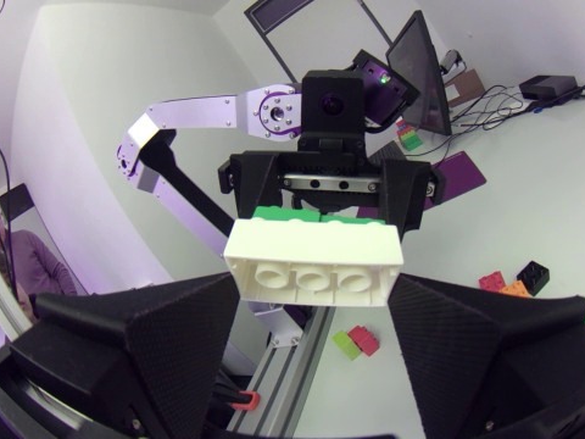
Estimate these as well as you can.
Measured along its longest side, the joined white brick at pixel 313,259 is about 6.5 cm.
Seen from the camera, the joined white brick at pixel 313,259 lies at a depth of 9.4 cm.
